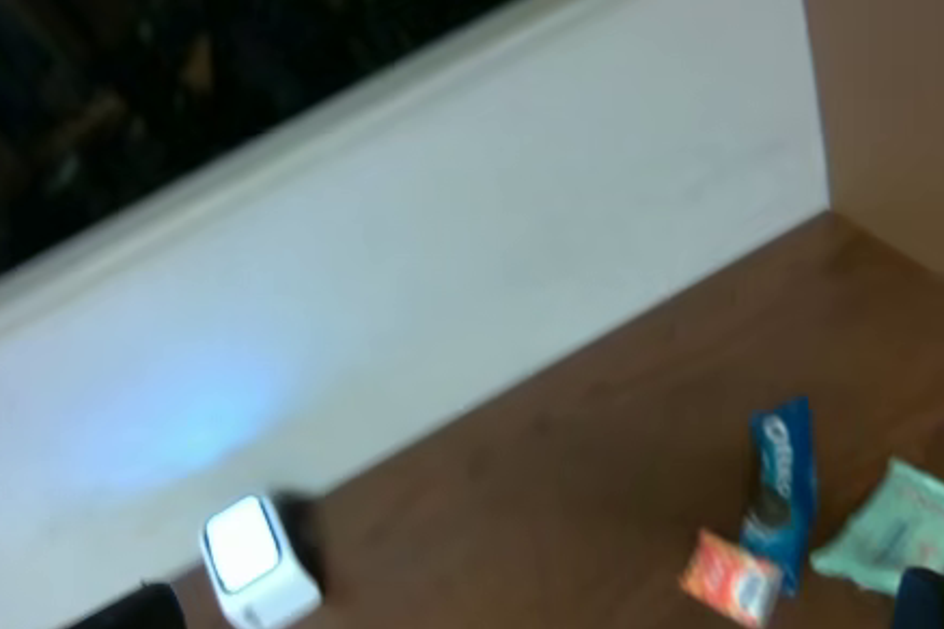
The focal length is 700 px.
[request] Could you tell me the width of the orange packet at (x=731, y=578)? Tell me briefly.
[reply] Probably around 7.0 centimeters.
[request] How far do you reckon the blue Oreo packet at (x=779, y=522) is from the orange packet at (x=731, y=578)? Tell me briefly.
[reply] Looks like 6.8 centimeters.
